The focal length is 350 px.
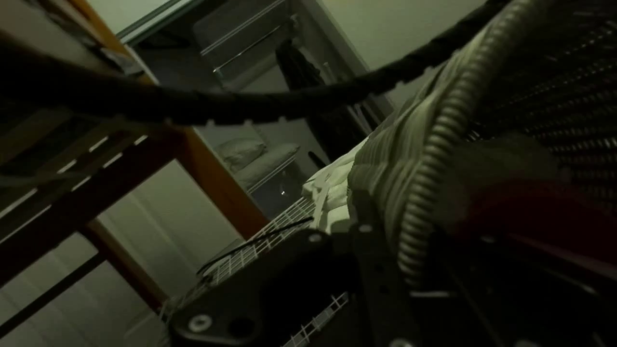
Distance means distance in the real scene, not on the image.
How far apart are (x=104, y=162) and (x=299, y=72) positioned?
1.431m

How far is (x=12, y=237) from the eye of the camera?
0.775 metres

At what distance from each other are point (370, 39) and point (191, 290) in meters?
1.547

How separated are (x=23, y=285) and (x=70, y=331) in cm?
26.3

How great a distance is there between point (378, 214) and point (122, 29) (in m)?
1.960

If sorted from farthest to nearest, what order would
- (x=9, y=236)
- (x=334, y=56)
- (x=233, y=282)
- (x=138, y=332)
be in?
(x=334, y=56) → (x=138, y=332) → (x=9, y=236) → (x=233, y=282)

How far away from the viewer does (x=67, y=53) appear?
0.323 m

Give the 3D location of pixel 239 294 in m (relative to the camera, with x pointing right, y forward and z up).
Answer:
(-0.019, 0.093, -0.031)

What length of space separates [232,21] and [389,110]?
1.062m

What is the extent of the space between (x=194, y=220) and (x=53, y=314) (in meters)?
0.680

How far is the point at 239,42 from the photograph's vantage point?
216.3cm

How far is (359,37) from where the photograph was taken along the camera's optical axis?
1.792 meters

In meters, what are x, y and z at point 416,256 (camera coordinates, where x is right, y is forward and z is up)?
(0.034, 0.115, -0.027)

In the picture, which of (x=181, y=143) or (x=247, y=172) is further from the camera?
(x=247, y=172)

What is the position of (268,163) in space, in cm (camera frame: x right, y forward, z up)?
(-23.6, 196.1, 6.3)

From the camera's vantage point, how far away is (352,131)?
6.717 feet

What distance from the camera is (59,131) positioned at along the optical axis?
493 millimetres

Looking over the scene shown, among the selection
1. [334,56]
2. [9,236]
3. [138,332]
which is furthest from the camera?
[334,56]

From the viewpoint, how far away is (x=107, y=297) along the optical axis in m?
1.504

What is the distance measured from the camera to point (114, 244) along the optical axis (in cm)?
85.6

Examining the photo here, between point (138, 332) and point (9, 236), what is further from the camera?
point (138, 332)

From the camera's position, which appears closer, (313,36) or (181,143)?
(181,143)

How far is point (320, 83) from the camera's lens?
6.521 feet
